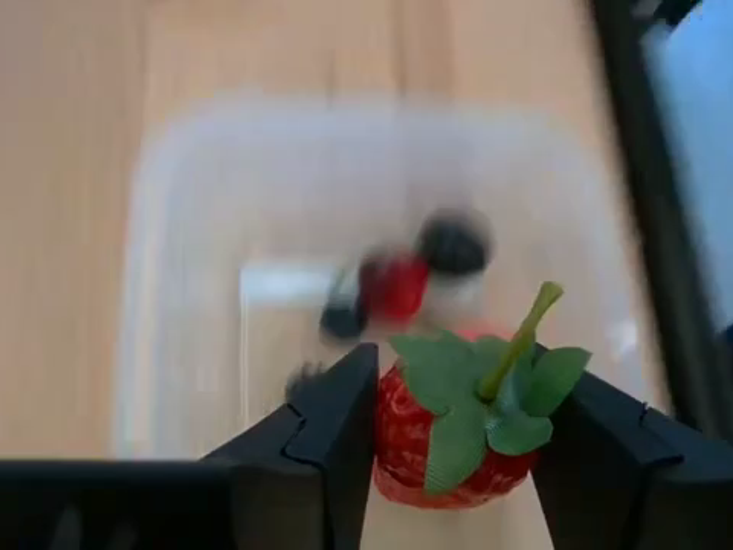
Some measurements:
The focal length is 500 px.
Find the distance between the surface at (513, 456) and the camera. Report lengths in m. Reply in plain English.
The range from the camera to the surface at (513, 456) is 0.073 metres.

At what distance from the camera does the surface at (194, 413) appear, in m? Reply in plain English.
The range from the camera to the surface at (194, 413) is 0.151 metres.

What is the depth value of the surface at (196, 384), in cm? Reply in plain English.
Measured from the camera, the surface at (196, 384) is 15.3 centimetres away.

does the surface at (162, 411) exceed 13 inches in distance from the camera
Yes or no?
No

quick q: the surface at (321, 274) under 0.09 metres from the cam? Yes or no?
No

